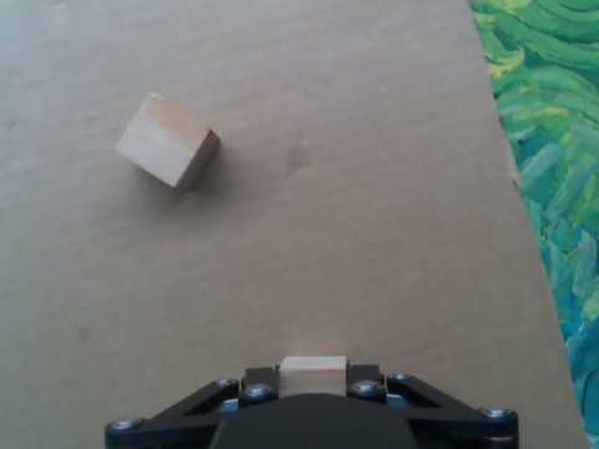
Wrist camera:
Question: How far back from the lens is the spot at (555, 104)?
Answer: 28.4 cm

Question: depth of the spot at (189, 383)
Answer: 27.6 cm

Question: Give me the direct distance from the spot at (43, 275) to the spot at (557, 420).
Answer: 26.2 cm

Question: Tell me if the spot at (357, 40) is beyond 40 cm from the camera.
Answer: no

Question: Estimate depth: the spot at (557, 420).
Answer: 28.0 cm

